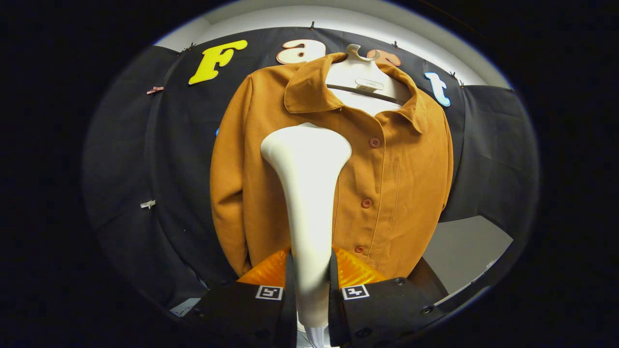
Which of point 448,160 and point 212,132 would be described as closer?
point 448,160

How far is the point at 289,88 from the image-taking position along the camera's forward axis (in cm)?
17.6

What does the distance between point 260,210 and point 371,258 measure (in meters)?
0.206

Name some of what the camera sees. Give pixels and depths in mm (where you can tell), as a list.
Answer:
- white hanger (362, 72)
- orange-brown buttoned jacket (396, 183): 208 mm
- white garment steamer (309, 193)

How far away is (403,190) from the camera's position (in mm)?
211

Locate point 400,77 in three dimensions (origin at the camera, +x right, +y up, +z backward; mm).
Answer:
(146, 199, -179)

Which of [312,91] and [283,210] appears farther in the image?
[283,210]

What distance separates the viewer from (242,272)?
0.242 meters

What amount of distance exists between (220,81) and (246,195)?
2.249 ft

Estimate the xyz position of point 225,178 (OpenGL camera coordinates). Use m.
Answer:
(-0.118, 0.003, -0.190)

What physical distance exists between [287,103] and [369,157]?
0.447 feet

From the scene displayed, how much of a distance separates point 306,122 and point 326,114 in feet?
0.089

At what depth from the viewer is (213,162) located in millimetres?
190

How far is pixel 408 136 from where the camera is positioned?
0.639 feet

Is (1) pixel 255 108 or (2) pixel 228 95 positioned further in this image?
(2) pixel 228 95

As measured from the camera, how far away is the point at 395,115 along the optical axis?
18.2cm

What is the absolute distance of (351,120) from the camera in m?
0.184

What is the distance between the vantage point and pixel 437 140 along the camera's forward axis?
19.9 centimetres
